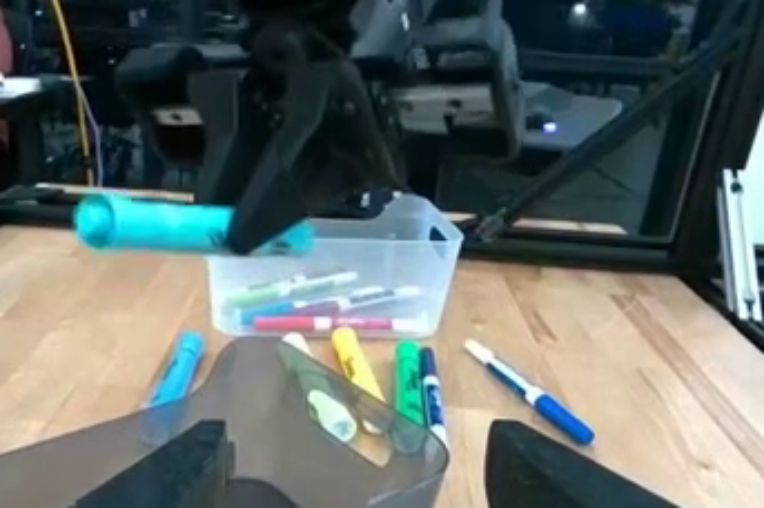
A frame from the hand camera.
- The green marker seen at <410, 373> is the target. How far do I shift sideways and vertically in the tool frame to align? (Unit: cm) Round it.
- It's 8 cm to the right and 14 cm down.
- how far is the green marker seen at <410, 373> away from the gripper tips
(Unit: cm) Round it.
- My estimate: 39 cm.
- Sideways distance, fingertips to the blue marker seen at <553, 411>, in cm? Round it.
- About 16 cm to the right, I think.
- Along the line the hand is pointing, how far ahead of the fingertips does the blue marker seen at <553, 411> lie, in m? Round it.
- Something like 0.31 m.
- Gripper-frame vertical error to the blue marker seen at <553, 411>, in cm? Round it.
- In the tool frame, the vertical correction needed to align with the blue marker seen at <553, 411> is 15 cm down.
